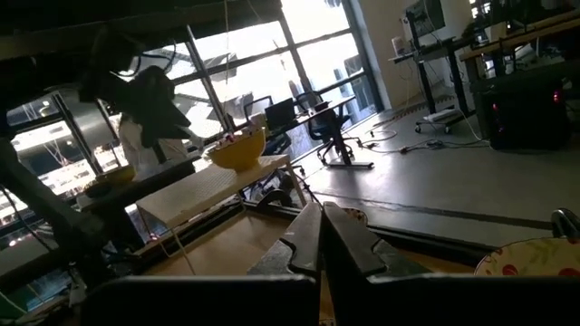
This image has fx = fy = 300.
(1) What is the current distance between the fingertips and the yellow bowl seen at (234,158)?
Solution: 42.1cm
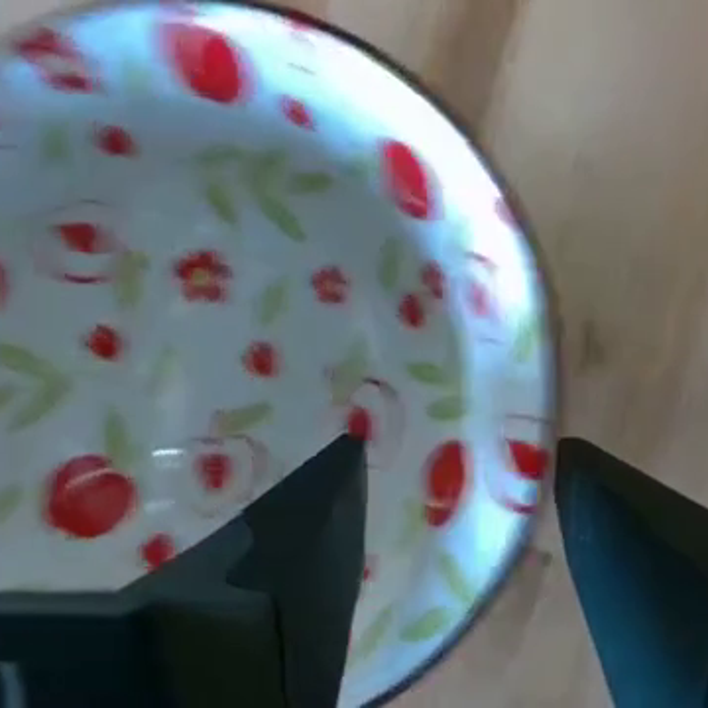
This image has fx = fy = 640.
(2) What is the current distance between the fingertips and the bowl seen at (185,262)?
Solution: 7.4cm
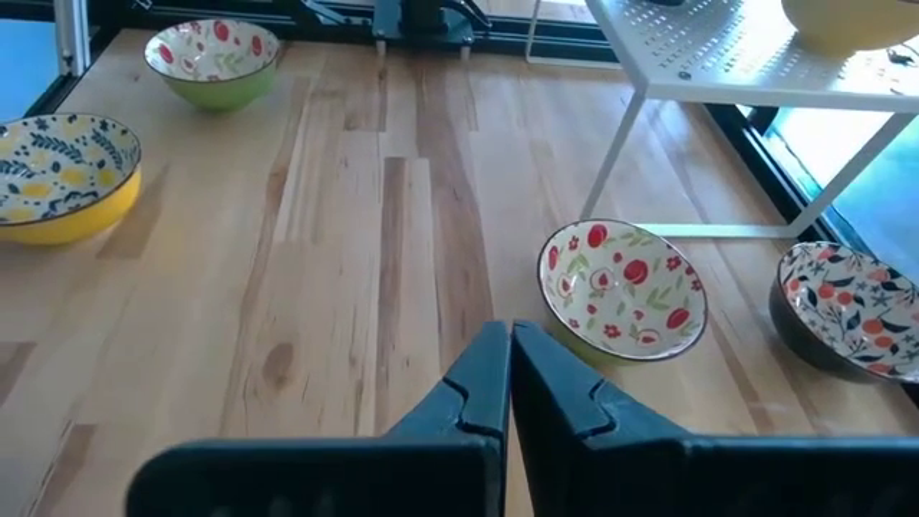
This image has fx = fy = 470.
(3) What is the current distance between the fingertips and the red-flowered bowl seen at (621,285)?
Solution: 29.1cm
